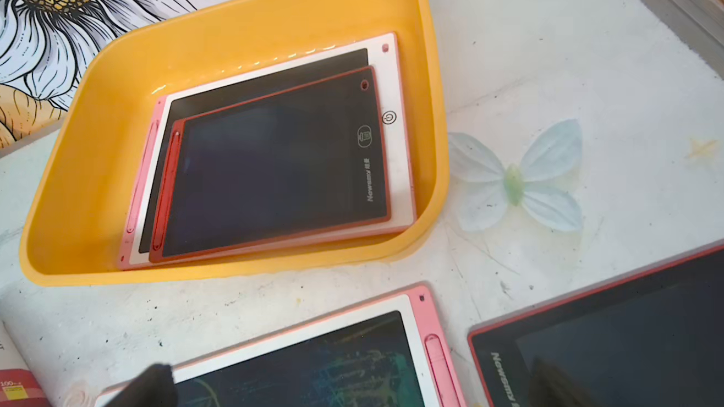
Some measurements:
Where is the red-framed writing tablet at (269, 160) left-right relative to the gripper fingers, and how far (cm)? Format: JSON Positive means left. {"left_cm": 8.1}
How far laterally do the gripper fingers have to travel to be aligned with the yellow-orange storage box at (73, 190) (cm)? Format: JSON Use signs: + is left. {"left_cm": 26.7}
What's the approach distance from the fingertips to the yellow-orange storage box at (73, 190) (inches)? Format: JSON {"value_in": 9.5}
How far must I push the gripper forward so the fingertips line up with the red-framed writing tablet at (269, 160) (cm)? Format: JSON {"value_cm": 25.1}
